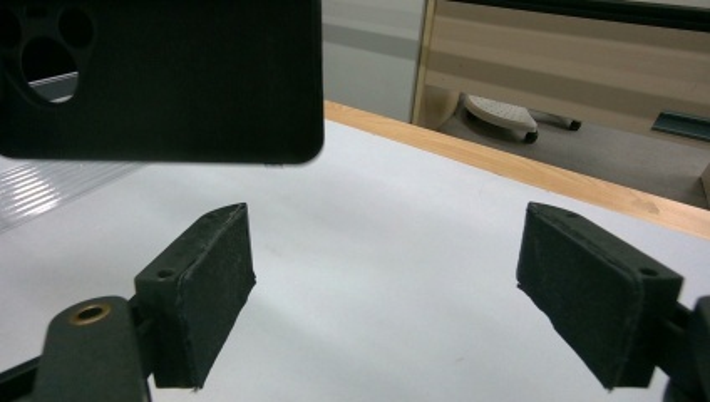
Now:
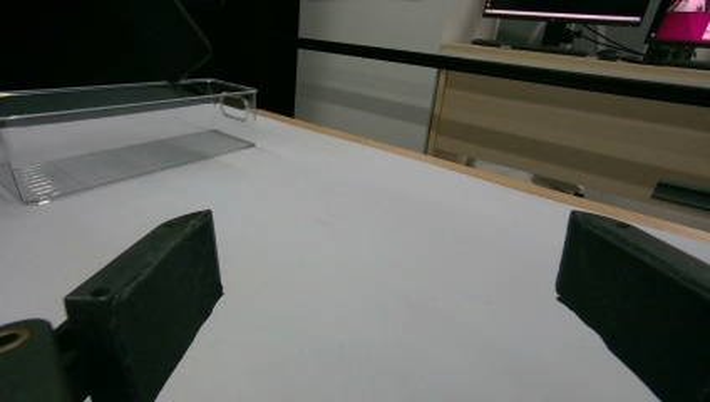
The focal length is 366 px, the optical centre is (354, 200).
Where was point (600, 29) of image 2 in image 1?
out of view
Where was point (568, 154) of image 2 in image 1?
[566, 87]
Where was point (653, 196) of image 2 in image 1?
[653, 128]
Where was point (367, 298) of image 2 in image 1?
[320, 366]
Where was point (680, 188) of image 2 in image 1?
[682, 119]
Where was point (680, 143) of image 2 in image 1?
[689, 69]
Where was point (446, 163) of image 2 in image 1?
[426, 134]
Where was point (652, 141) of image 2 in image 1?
[658, 68]
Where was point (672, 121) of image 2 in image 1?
[683, 44]
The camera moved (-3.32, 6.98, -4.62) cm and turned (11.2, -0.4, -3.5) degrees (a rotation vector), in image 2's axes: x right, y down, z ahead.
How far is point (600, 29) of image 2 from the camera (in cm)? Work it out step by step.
Match in image 1: out of view, so can't triangulate
Depth by eye ≈ 159.6 cm
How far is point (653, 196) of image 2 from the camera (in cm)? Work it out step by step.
Match in image 1: (653, 128)
Lens distortion: small
Without the rotation = (653, 128) rotated by (-11.2, 0.4, 3.5) degrees = (655, 218)
Disparity in y = 218 − 196 = 22 px
Pixels from centre = 218 − 200 = 18 px
Depth = (focal length × move down − pixels from centre × move ahead) ÷ disparity = (366 × 6.98 − 18 × (-4.62)) ÷ 22 = (2554.68 − (-83.16)) ÷ 22 = 2637.84 ÷ 22 = 119.9 cm
